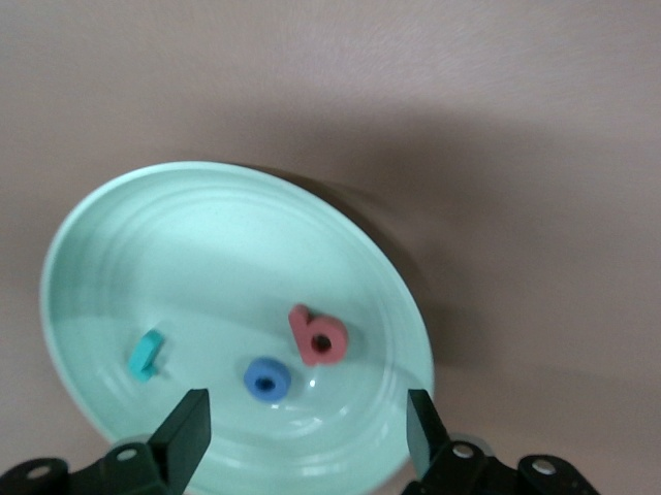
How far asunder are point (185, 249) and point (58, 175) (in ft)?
0.251

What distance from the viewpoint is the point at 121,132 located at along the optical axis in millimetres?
186

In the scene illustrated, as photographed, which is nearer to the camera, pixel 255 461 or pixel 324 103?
pixel 324 103

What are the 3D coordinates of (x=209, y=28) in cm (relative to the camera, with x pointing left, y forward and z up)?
(5.1, 16.3, 9.2)

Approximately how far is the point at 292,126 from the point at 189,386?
0.159 metres

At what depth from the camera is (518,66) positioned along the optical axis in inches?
5.80

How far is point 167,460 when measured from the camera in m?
0.116

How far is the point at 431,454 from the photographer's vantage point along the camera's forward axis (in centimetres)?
11.6

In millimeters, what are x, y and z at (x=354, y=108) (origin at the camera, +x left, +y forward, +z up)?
(-9, 164, 59)

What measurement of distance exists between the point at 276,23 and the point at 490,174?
10.5 centimetres

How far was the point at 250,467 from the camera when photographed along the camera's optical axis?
231mm

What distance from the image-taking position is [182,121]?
179 millimetres

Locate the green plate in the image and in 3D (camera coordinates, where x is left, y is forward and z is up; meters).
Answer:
(124, 237), at (0.102, 0.194, 0.007)

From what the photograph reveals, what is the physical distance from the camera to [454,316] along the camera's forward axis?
0.619ft

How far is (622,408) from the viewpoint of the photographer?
19.0 centimetres

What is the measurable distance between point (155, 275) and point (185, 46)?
111 mm

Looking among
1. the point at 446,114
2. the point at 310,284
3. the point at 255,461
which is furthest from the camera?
the point at 255,461

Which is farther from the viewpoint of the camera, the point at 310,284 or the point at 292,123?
the point at 310,284
